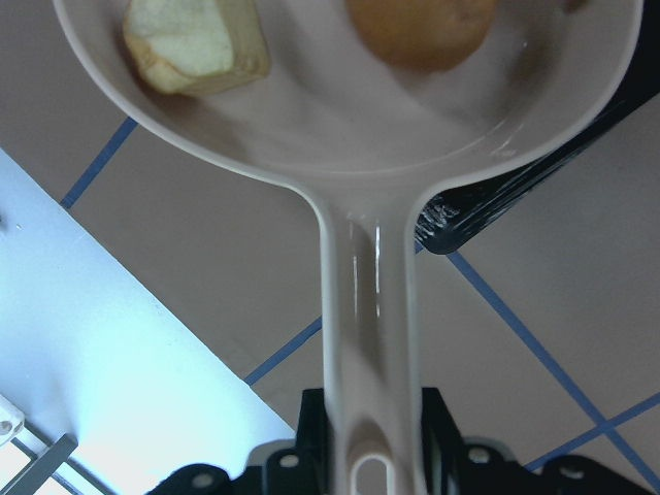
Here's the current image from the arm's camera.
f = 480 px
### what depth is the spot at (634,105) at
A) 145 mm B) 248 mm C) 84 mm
B

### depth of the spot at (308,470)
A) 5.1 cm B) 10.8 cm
B

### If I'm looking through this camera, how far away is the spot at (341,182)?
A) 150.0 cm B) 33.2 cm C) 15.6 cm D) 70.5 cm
C

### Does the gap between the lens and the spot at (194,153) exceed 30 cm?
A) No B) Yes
A

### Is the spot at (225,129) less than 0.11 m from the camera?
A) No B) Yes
A

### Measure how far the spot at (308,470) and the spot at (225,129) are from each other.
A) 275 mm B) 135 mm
B

